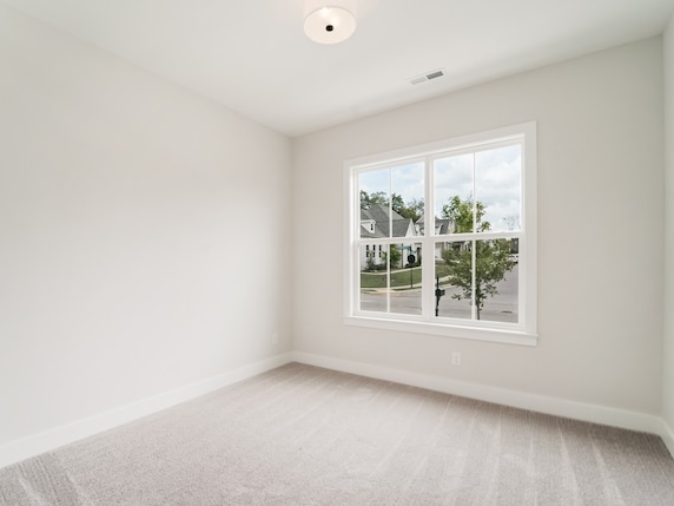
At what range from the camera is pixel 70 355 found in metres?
2.38

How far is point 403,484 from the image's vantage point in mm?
1897

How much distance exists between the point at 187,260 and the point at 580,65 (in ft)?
11.9

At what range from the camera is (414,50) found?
259 centimetres

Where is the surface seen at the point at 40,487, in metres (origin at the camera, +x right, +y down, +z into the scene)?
(-1.62, 1.28, 1.89)

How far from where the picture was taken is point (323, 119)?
3.85 metres

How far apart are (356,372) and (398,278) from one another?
1130mm

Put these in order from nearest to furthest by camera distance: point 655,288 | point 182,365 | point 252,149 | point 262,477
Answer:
point 262,477 → point 655,288 → point 182,365 → point 252,149

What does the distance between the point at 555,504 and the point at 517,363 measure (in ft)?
4.14

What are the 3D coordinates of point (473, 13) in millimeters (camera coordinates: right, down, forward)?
(884, -1554, 2209)

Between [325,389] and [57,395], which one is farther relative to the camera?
[325,389]

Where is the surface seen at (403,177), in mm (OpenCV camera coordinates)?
(717, -812, 3668)

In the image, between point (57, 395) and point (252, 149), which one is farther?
point (252, 149)

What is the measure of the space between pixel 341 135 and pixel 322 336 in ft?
7.82

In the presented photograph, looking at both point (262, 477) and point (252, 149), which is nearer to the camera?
point (262, 477)

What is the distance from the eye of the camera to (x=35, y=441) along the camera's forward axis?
7.22 feet

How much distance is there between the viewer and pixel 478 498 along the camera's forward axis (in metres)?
1.77

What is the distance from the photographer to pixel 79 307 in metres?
2.44

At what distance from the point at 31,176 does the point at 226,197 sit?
60.6 inches

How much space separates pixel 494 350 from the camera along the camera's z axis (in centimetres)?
297

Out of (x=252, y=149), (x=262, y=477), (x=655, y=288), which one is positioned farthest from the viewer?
(x=252, y=149)

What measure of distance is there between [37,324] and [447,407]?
306 cm

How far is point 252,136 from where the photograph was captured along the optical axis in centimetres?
382
